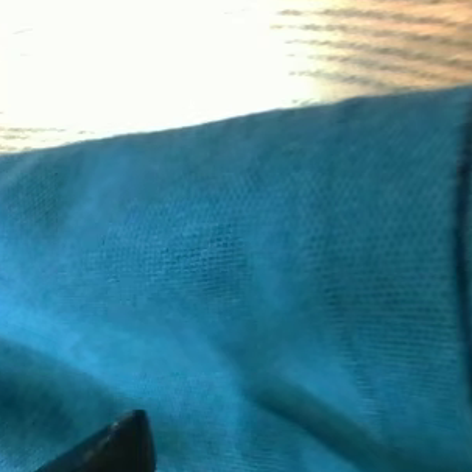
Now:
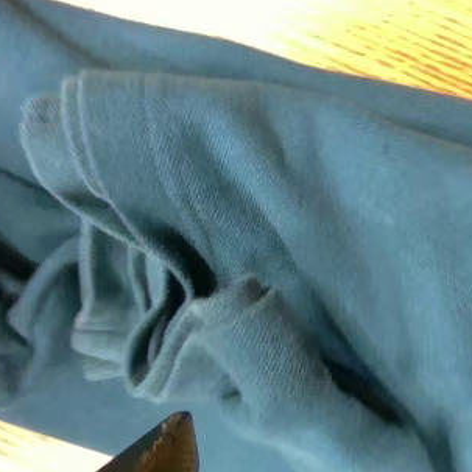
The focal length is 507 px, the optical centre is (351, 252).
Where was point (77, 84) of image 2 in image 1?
out of view
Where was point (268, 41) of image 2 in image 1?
out of view
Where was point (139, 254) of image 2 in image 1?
out of view
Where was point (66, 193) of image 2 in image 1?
out of view
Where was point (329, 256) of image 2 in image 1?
out of view
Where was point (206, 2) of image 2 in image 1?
out of view
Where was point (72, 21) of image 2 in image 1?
out of view
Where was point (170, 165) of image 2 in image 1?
out of view
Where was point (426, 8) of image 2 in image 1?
out of view
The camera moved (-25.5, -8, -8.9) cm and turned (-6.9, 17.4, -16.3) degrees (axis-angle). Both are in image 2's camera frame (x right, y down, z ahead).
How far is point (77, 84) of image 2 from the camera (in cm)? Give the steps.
Same point in image 1: out of view, so can't triangulate
Depth by eye ~ 14.0 cm
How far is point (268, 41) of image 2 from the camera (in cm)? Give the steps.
Same point in image 1: out of view, so can't triangulate
Depth by eye ~ 18.6 cm
